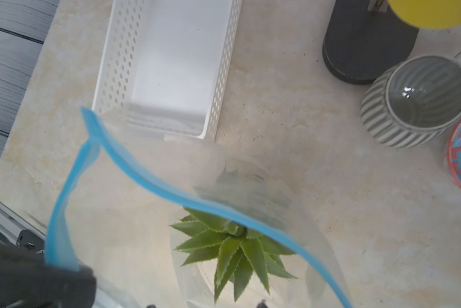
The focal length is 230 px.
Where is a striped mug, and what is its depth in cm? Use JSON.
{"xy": [417, 99], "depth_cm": 26.9}
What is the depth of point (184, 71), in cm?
41.9
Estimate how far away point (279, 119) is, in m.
0.374
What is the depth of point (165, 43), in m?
0.432
